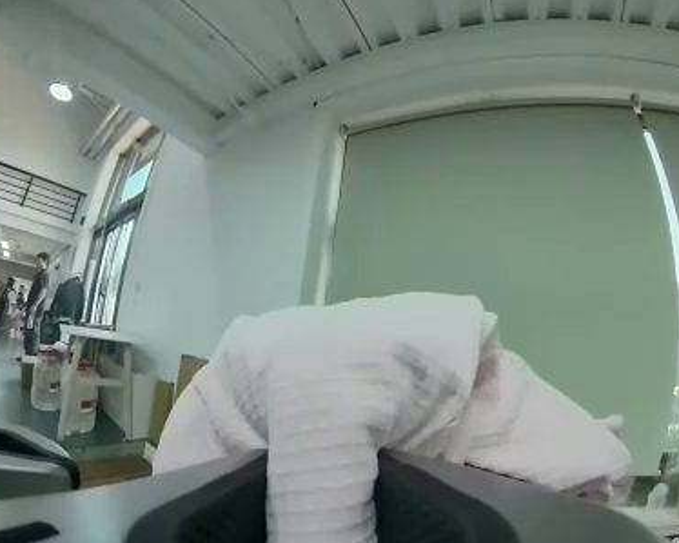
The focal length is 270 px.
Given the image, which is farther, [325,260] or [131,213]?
[131,213]

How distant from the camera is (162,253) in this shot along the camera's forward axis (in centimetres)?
213.5

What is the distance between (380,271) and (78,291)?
5.27 metres

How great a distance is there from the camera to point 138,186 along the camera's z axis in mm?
3753

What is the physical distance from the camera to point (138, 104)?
5.300 feet

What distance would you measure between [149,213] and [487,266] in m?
3.00

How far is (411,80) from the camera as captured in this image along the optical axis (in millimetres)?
1405

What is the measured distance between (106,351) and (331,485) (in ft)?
8.42

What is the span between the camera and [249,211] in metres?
1.69

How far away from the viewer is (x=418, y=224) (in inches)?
54.57

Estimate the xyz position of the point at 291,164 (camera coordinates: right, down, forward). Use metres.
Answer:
(-0.285, -0.654, 1.626)

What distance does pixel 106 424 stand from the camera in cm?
151.4

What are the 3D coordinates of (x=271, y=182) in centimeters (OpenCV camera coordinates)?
(-41.6, -55.9, 166.5)

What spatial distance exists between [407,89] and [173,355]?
90.40 inches

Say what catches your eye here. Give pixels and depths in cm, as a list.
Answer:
- pink cloth [324, 447]: 7.8 cm

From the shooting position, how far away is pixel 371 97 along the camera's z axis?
1539mm

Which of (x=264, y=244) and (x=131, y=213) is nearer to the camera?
(x=264, y=244)
